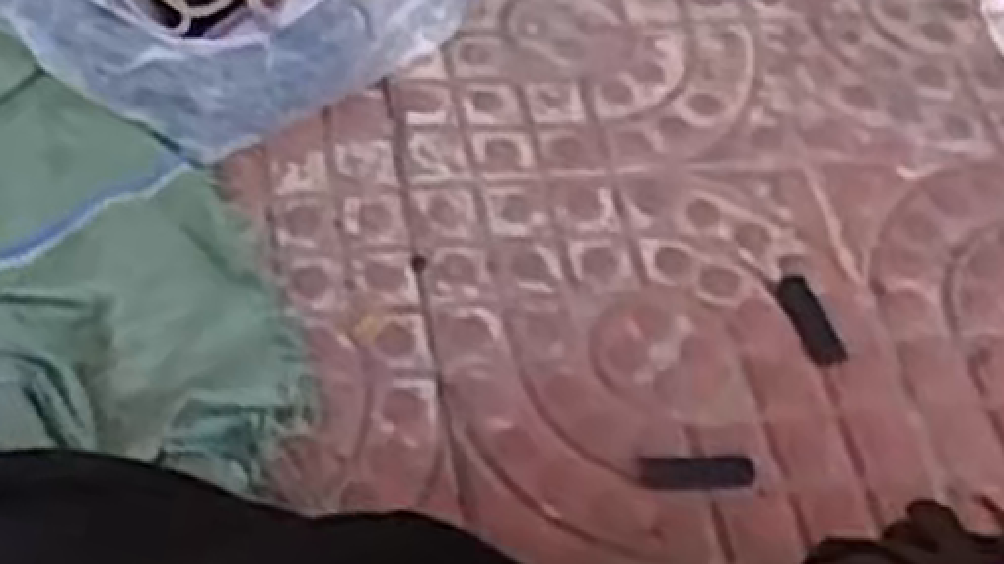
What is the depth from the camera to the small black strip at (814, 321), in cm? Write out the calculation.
Opposite edges: (784, 275), (833, 365)
True span across the view ≈ 5.8 cm
Apparent span = √((833 − 784)² + (365 − 275)²) = 102 px
Focal length ≈ 1550 px
Depth = focal length × true span / apparent span = 1550 × 5.8 / 102 = 88.1 cm
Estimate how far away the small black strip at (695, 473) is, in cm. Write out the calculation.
Opposite edges: (636, 474), (756, 472)
True span across the view ≈ 6.3 cm
Apparent span = √((756 − 636)² + (474 − 472)²) = 120 px
Depth = focal length × true span / apparent span = 1550 × 6.3 / 120 = 81.4 cm
